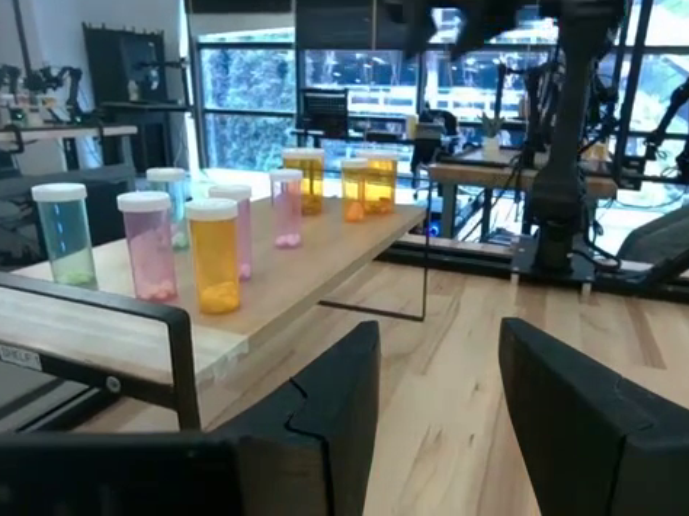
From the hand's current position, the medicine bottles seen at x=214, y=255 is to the left.
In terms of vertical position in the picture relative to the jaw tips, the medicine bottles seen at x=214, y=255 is further up.
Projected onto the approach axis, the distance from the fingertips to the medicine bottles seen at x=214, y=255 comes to 143 millimetres.
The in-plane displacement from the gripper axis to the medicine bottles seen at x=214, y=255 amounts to 109 millimetres left and 30 millimetres down.
